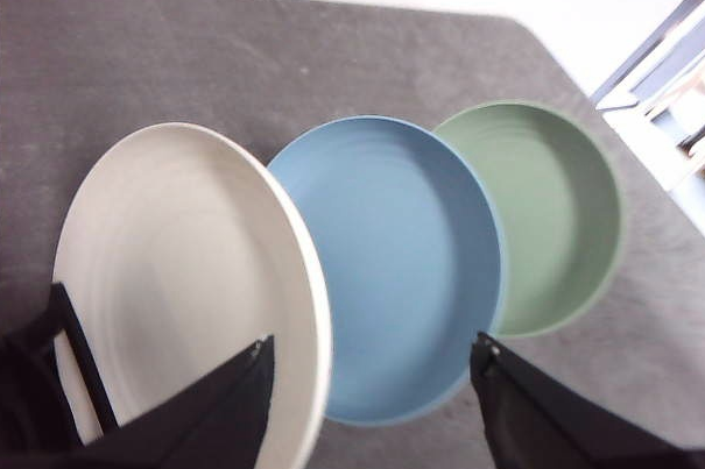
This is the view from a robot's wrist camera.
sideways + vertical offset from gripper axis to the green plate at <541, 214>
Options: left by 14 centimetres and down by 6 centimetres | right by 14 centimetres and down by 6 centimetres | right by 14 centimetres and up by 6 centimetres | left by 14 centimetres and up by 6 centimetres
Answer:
right by 14 centimetres and down by 6 centimetres
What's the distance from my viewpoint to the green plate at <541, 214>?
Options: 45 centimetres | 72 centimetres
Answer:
45 centimetres
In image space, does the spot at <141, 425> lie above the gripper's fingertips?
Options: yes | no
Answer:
no
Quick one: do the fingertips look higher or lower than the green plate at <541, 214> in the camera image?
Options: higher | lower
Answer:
lower
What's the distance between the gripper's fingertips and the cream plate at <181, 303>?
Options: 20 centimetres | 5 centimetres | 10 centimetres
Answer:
20 centimetres
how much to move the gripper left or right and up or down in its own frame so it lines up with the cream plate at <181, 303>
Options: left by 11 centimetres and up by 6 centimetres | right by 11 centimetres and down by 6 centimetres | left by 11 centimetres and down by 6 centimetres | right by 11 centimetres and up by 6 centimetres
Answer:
left by 11 centimetres and down by 6 centimetres
